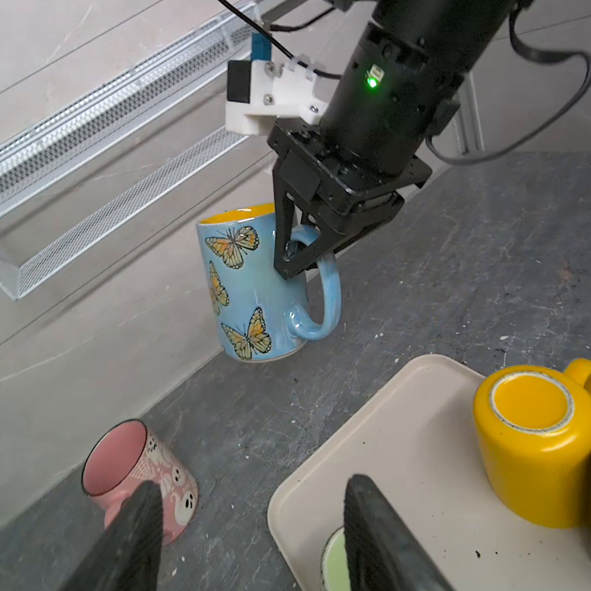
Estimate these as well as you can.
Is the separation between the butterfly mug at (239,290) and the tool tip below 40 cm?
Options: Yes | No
Yes
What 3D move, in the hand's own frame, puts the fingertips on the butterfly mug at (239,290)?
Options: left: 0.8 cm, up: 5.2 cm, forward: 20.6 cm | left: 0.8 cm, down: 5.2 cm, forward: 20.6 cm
left: 0.8 cm, down: 5.2 cm, forward: 20.6 cm
